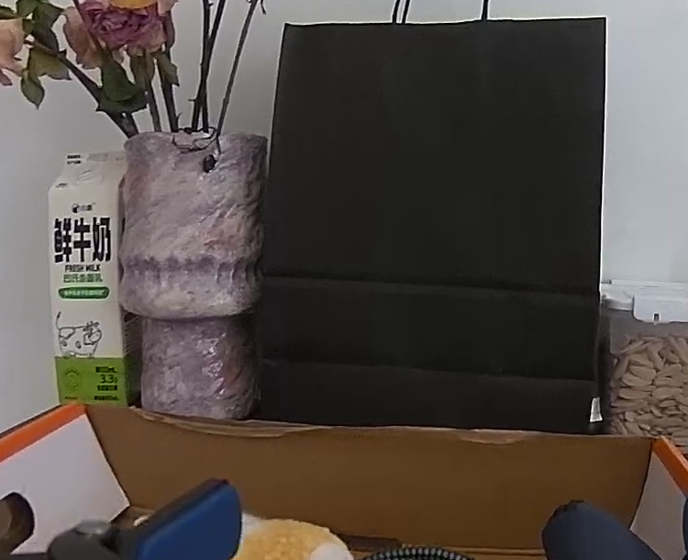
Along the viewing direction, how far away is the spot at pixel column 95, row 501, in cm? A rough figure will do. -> Around 36 cm.
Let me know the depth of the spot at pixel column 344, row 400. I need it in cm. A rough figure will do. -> The camera is 52 cm from the spot at pixel column 344, row 400.
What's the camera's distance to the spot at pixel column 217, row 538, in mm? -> 117 mm, roughly.
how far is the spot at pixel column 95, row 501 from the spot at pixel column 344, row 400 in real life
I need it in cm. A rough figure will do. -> Around 22 cm, point to point.
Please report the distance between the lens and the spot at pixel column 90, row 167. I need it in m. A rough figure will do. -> Its depth is about 0.61 m.
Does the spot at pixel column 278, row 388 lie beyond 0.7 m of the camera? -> no
